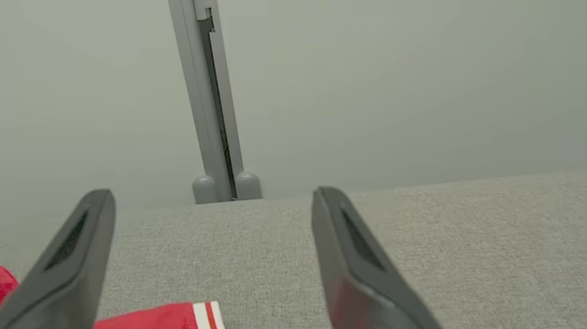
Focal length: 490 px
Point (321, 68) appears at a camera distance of 27.9in.
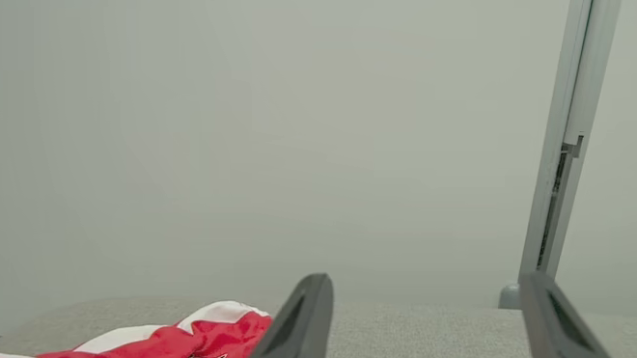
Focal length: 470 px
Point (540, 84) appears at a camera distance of 26.1in.
